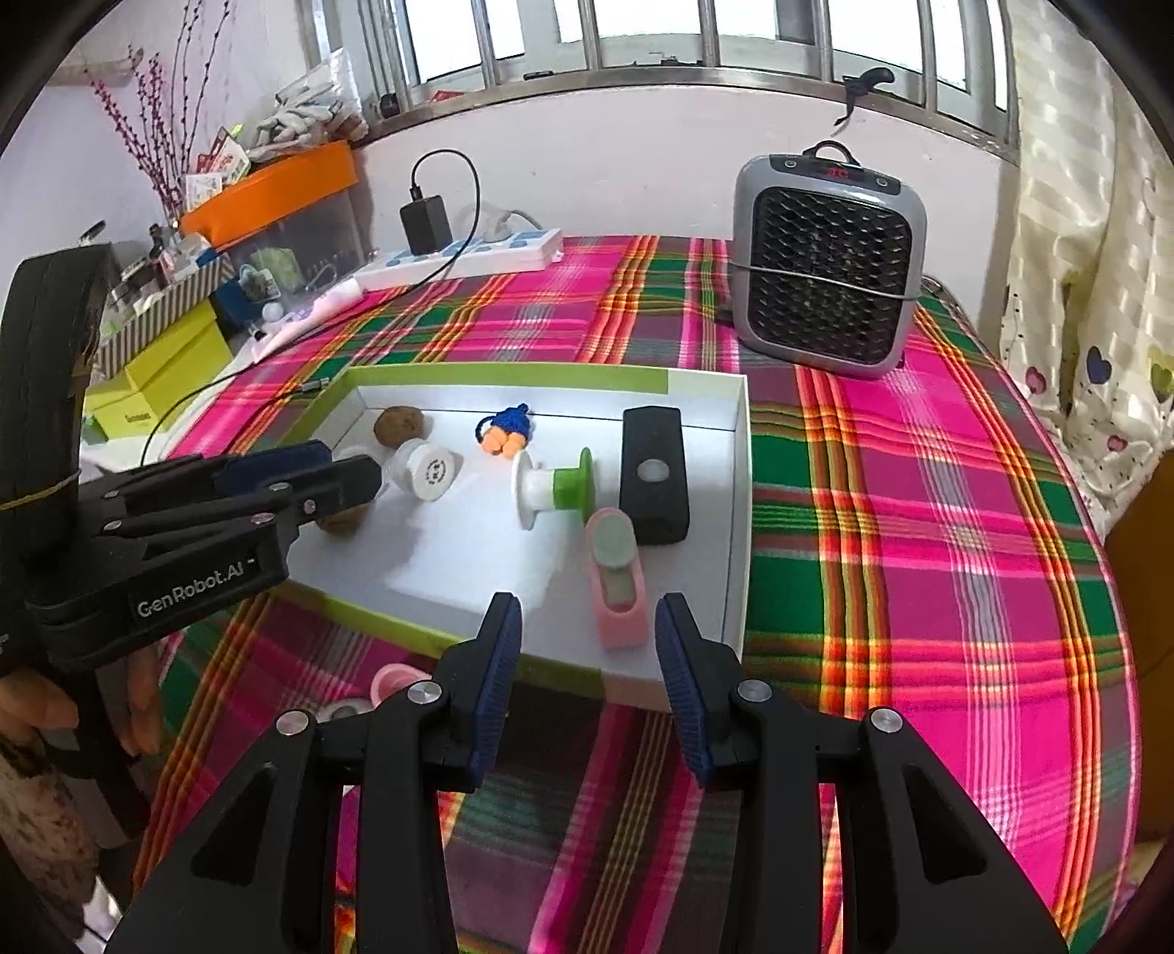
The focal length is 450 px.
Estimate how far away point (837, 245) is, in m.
0.189
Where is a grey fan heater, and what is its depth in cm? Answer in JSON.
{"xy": [829, 240], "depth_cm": 18.9}
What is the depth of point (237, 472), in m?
0.144
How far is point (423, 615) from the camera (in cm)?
17.2
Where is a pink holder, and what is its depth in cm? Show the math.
Pixel: (613, 558)
Edges: (591, 581), (642, 573)
Size in the image = √((642 - 591)² + (581 - 573)²) = 52 px
Real size ≈ 1.7 cm
Distance from the camera = focal length × real size / size in the image = 450 × 1.7 / 52 = 14.7 cm
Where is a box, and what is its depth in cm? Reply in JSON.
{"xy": [417, 577], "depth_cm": 18.4}
